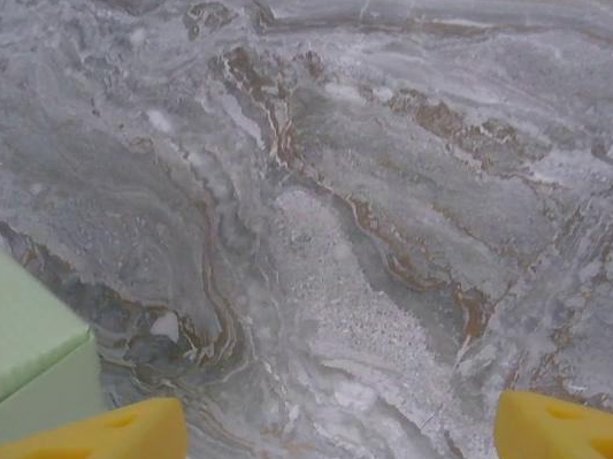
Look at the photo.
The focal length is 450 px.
### Tell me whether the jaws would still fall short of the pale green paper box seen at (32, 382) once pushed 7cm along their axis. Answer yes or no.
No

### How far is the pale green paper box seen at (32, 382) displaced sideways from the gripper fingers?
Approximately 9.0cm left.

